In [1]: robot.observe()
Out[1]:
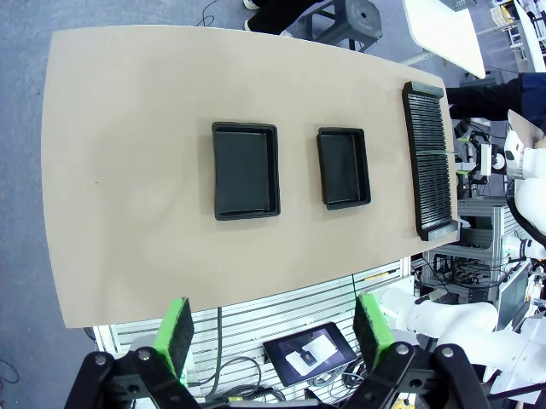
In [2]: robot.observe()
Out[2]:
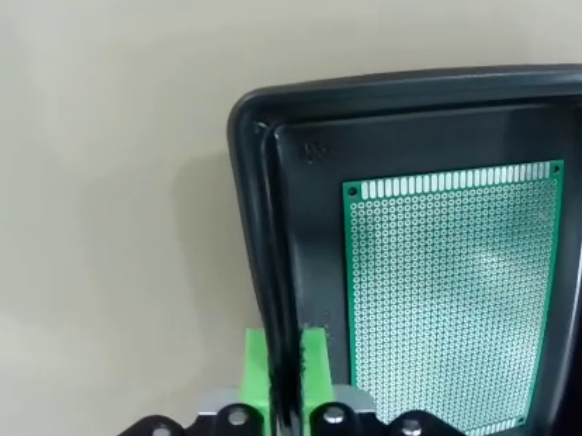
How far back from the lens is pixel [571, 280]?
17.5cm
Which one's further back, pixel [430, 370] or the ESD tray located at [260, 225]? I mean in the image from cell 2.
pixel [430, 370]
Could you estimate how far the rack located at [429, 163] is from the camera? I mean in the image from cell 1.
86.4cm
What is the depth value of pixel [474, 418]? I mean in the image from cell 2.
19.3cm
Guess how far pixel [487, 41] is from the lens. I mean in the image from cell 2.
14.4cm
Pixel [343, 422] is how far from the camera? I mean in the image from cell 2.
10.3cm
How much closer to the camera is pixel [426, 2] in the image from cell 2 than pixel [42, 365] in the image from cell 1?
96.3cm
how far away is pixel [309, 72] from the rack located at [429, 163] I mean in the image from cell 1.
47.4cm
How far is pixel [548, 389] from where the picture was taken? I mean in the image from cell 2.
19.4cm
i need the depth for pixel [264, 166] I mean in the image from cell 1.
64.4cm
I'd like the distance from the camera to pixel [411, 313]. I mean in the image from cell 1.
87.4cm
